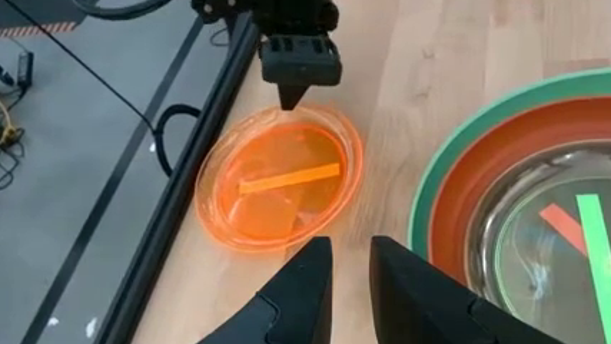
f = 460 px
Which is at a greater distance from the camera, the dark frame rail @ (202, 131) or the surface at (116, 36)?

the surface at (116, 36)

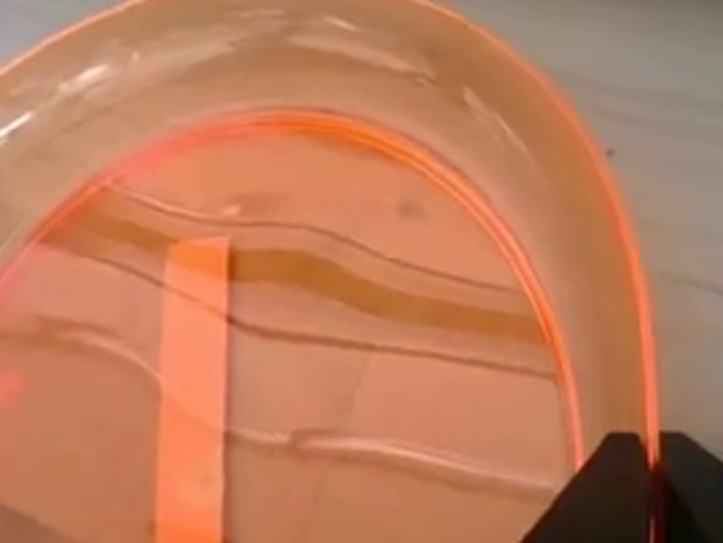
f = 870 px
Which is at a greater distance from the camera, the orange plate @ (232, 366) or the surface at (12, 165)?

the surface at (12, 165)

